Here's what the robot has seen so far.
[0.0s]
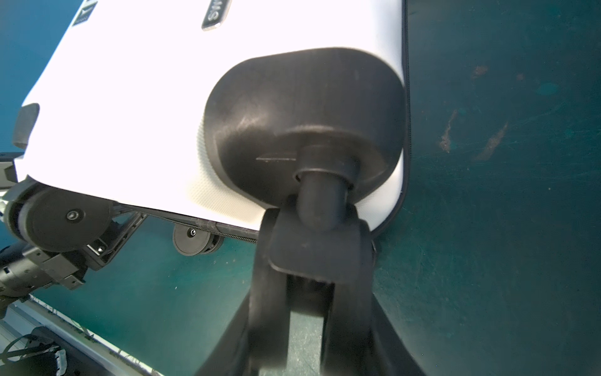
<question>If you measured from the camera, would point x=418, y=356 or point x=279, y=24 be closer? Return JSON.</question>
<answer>{"value": "point x=279, y=24"}</answer>
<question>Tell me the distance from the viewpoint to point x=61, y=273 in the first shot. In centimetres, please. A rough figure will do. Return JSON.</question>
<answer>{"value_cm": 23}</answer>
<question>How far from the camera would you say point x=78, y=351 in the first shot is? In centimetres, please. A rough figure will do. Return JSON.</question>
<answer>{"value_cm": 35}</answer>
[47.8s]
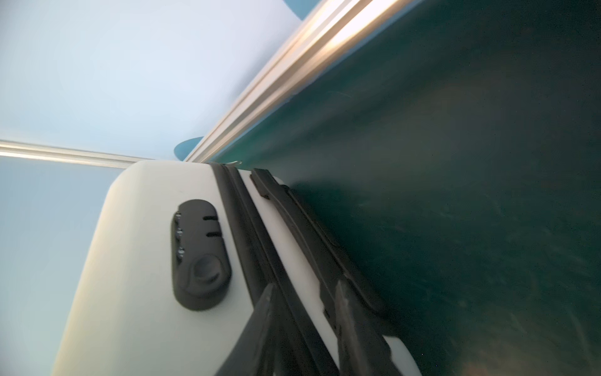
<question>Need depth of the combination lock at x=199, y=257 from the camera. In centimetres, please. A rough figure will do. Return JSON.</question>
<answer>{"value_cm": 14}</answer>
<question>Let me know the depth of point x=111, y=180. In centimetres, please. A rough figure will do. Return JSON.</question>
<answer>{"value_cm": 70}</answer>
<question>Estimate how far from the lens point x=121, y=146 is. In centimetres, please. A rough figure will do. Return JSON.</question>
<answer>{"value_cm": 61}</answer>
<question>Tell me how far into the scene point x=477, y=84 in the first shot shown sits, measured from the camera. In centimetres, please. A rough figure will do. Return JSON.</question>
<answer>{"value_cm": 27}</answer>
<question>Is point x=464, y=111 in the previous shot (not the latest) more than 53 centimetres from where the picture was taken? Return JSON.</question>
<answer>{"value": false}</answer>
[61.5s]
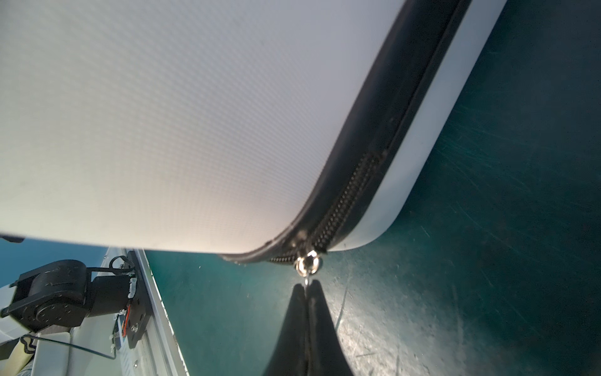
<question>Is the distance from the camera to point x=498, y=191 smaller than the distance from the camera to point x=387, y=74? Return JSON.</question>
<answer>{"value": false}</answer>
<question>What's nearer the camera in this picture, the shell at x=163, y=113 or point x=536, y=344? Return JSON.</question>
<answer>{"value": "shell at x=163, y=113"}</answer>
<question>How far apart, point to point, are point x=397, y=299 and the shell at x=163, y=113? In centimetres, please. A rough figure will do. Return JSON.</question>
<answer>{"value_cm": 18}</answer>
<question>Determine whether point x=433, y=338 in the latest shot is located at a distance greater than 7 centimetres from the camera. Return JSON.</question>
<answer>{"value": true}</answer>
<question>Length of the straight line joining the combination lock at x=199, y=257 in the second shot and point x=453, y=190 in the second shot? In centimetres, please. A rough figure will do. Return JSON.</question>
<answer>{"value_cm": 18}</answer>
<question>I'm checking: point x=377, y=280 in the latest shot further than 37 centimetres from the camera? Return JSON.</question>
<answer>{"value": false}</answer>
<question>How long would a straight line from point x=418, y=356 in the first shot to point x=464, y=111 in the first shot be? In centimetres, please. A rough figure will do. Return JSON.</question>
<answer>{"value_cm": 27}</answer>
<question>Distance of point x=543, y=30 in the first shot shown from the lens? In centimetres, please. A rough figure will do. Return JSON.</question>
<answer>{"value_cm": 26}</answer>
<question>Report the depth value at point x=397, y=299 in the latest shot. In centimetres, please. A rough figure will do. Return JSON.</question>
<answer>{"value_cm": 15}</answer>
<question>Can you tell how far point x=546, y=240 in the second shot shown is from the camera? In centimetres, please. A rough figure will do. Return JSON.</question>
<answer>{"value_cm": 12}</answer>
